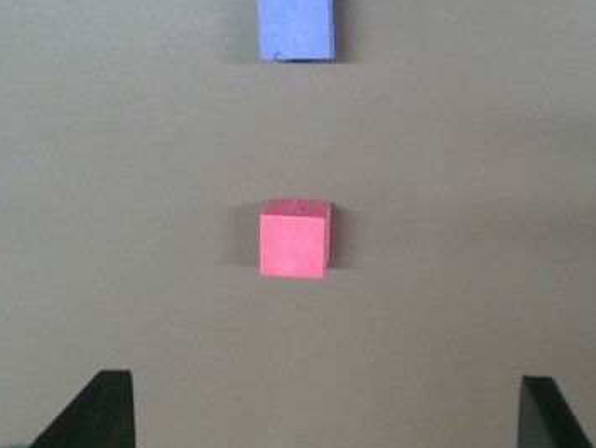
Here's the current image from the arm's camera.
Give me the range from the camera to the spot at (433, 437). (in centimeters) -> 71.1 cm
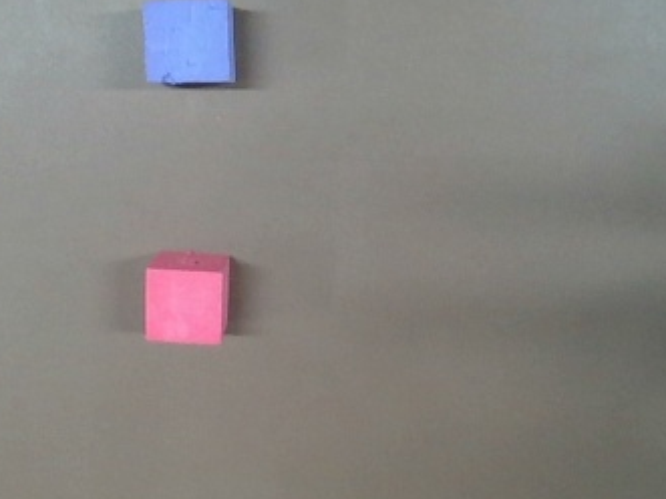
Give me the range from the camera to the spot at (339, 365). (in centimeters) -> 67.6 cm
